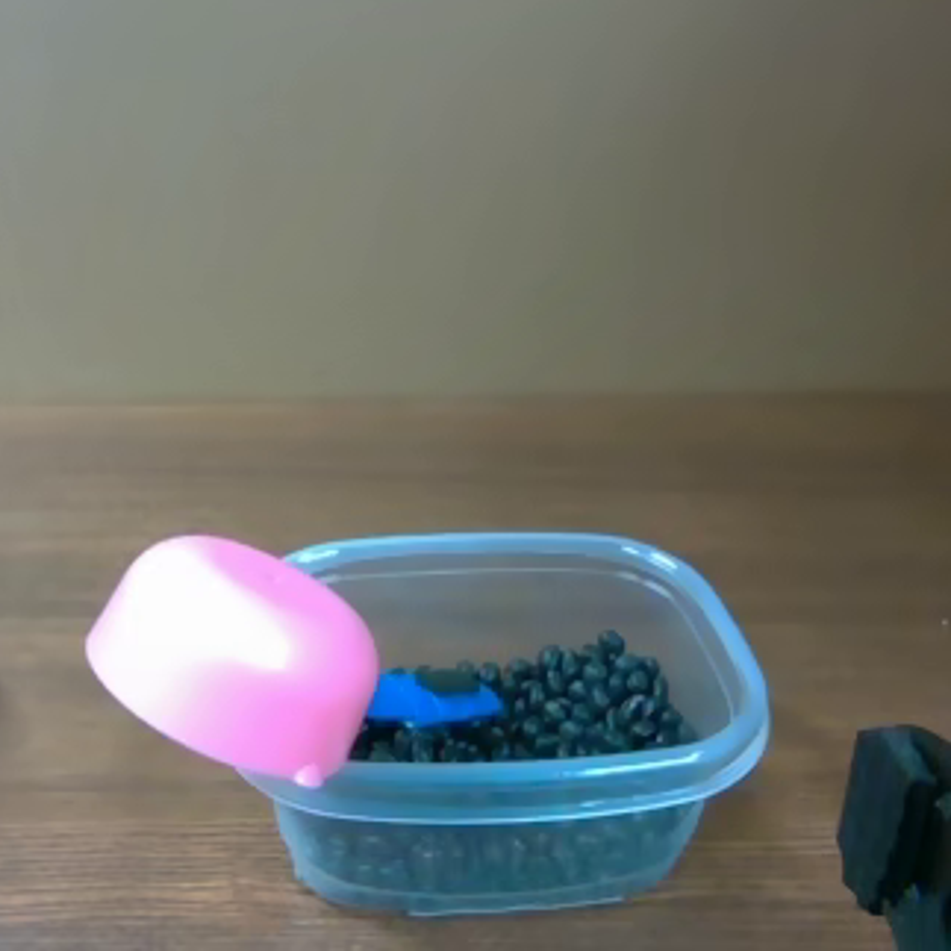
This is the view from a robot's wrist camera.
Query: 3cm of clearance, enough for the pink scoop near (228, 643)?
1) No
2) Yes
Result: 1
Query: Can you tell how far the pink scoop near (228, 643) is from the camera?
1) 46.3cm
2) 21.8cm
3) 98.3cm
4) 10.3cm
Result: 2
